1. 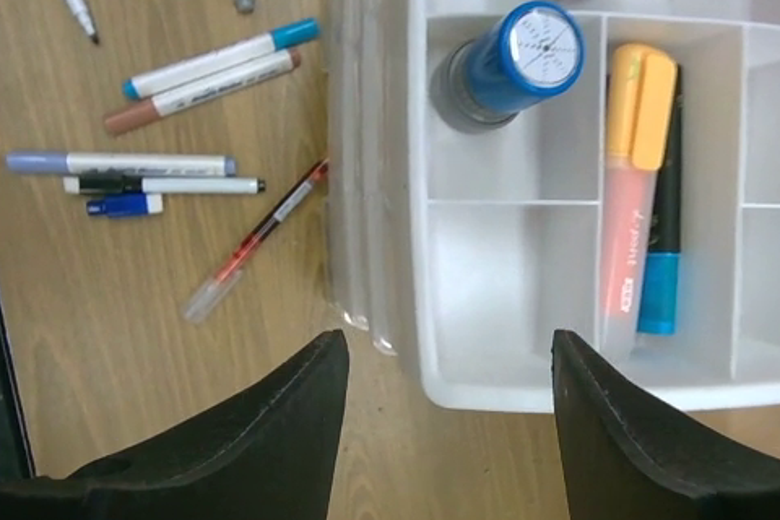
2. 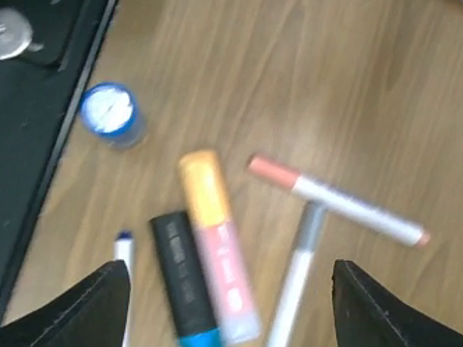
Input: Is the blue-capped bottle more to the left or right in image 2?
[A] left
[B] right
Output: [A] left
